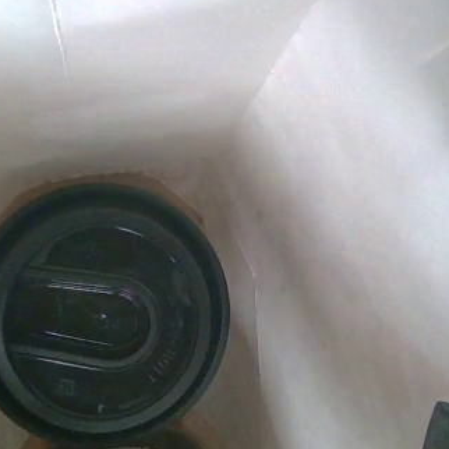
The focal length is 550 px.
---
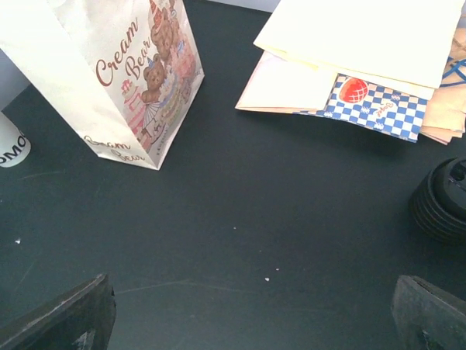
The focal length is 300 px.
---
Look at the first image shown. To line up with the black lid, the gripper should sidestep left.
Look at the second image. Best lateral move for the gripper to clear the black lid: left.
